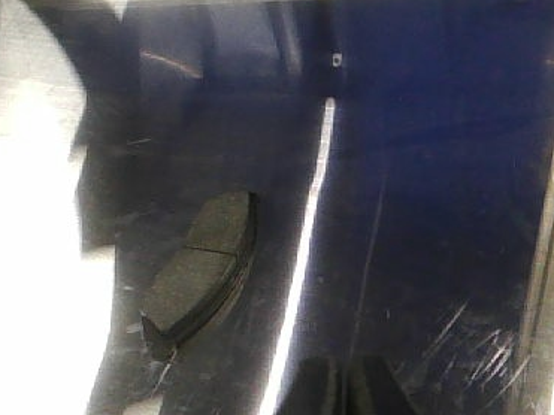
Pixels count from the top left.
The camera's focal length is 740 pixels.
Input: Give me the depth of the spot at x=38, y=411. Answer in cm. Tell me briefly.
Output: It's roughly 35.9cm from the lens.
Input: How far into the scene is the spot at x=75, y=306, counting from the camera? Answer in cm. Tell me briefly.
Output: That's 40.5cm.
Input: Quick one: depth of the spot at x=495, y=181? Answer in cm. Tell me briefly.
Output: Estimated at 43.9cm.
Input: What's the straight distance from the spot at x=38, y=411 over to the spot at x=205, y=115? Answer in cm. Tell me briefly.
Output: About 23.7cm.
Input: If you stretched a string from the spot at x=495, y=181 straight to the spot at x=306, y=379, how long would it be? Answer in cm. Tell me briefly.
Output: Around 35.6cm.
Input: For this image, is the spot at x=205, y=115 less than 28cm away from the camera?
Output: nope
